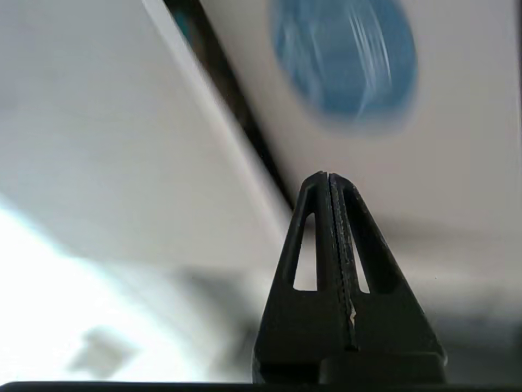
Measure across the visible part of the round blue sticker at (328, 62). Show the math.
True size ≈ 8.2 cm
Endpoints: (279, 62), (417, 62)
Apparent size = 417 − 279 = 138 px
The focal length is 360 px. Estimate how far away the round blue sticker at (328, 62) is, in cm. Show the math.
Distance from the camera = focal length × true size ÷ apparent size = 360 × 8.2 ÷ 138 = 21.4 cm
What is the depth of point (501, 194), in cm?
21.7
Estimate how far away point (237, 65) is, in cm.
23.6
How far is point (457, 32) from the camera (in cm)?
16.8
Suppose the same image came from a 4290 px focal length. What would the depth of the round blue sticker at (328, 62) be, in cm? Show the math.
Distance from the camera = focal length × true size ÷ apparent size = 4290 × 8.2 ÷ 138 = 254.9 cm
